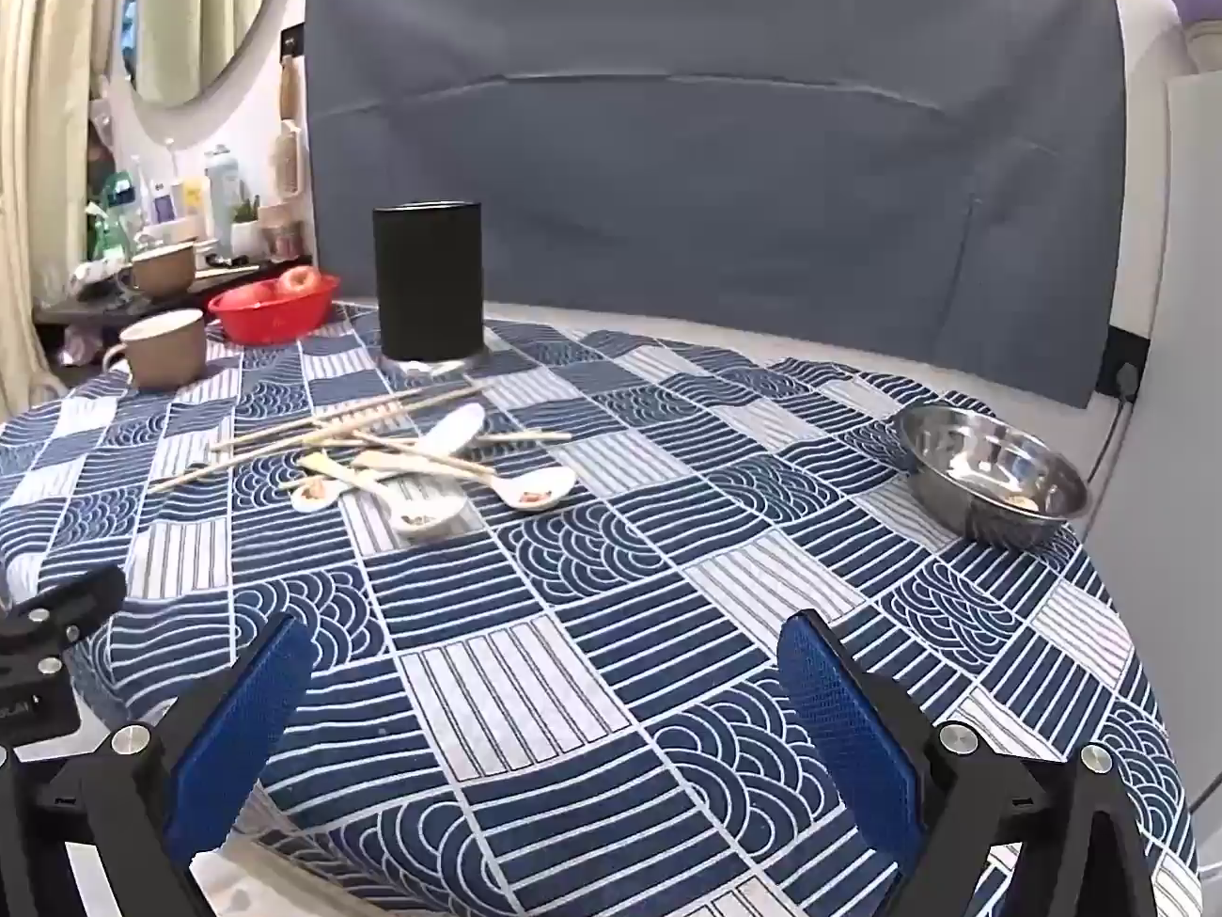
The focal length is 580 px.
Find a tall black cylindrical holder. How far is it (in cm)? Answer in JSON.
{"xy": [426, 244], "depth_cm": 49.5}
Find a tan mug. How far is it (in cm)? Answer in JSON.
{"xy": [164, 345], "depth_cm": 50.3}
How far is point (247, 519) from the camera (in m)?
0.328
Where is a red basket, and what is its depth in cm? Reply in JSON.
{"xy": [258, 311], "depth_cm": 62.2}
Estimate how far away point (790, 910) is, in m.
0.129
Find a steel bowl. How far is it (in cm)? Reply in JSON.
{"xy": [990, 481], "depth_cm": 33.3}
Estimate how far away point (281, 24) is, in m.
0.716
